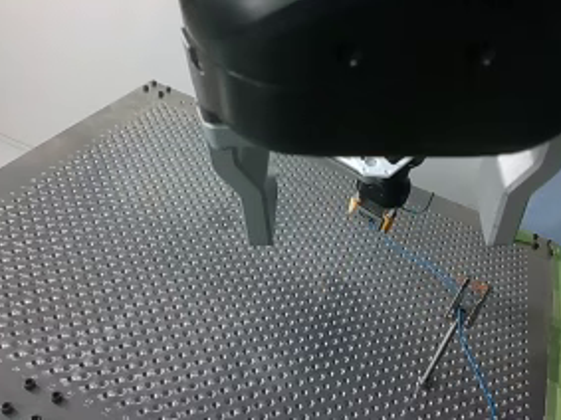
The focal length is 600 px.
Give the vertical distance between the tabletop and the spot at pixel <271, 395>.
Its height is 0.0 cm.
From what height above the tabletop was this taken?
It's 53.9 cm up.
